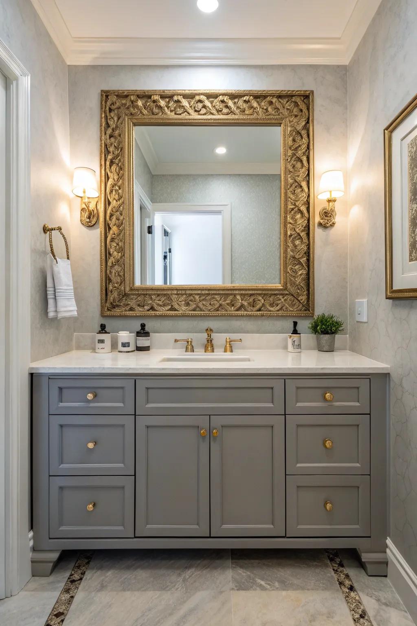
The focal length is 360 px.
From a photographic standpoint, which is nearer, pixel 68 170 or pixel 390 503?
pixel 390 503

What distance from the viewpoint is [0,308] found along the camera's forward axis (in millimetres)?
1468

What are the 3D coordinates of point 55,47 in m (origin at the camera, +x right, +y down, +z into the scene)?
(-0.81, -1.41, 1.92)

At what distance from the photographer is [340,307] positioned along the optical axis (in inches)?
82.2

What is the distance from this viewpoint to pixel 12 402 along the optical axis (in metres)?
1.47

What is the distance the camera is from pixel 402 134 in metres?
1.42

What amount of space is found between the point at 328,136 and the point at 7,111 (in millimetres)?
1642

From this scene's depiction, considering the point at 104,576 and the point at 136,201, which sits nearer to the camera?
the point at 104,576

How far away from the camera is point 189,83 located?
2.06 m

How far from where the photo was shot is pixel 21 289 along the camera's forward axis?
1532 millimetres

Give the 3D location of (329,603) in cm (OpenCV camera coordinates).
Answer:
(47, 113, 140)

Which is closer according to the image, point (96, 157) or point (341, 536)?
point (341, 536)

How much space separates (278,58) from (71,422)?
2.20m

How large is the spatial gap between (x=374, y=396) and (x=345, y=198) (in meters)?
1.15

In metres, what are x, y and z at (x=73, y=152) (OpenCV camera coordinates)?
(-0.78, -0.93, 2.09)

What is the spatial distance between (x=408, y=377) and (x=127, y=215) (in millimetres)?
1637

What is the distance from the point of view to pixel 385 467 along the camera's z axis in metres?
1.56

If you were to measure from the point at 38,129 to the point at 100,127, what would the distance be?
1.48 feet

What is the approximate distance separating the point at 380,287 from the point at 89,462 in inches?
60.0

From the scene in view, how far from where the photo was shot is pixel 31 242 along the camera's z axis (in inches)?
64.5

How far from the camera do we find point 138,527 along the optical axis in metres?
1.56
